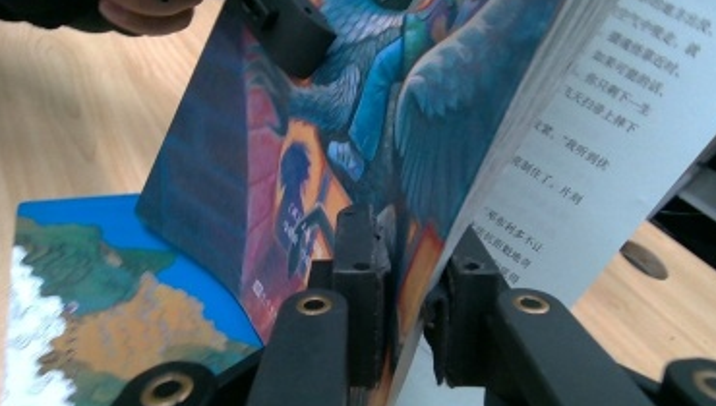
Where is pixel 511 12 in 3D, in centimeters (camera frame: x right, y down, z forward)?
(2.5, -3.1, 6.7)

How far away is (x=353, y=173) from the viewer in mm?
126

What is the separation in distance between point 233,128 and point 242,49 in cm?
3.2

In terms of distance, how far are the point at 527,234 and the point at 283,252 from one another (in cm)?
8.9

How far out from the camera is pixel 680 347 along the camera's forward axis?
0.302m

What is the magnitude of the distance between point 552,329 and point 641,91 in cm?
9.0

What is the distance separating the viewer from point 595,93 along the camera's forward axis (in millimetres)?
123

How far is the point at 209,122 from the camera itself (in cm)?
18.0

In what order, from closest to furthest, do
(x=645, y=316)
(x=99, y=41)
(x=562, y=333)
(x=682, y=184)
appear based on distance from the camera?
(x=562, y=333)
(x=645, y=316)
(x=99, y=41)
(x=682, y=184)

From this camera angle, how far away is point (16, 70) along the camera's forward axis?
0.304 meters

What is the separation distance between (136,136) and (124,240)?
13.2 cm

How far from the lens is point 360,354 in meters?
0.076

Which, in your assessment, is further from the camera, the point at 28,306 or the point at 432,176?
the point at 28,306

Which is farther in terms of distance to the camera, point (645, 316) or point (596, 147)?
point (645, 316)

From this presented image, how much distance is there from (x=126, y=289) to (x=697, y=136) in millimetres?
201

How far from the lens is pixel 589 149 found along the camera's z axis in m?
0.126

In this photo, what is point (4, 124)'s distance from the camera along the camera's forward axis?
0.260 m

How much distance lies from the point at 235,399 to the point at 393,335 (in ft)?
0.116

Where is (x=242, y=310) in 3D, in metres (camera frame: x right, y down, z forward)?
(-0.049, 0.046, 0.179)

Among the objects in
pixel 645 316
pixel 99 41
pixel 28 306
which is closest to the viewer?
pixel 28 306

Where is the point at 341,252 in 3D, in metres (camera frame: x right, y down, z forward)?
(-0.003, 0.010, 0.084)

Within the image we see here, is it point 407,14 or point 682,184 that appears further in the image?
point 682,184

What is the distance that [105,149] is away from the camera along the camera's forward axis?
271 millimetres
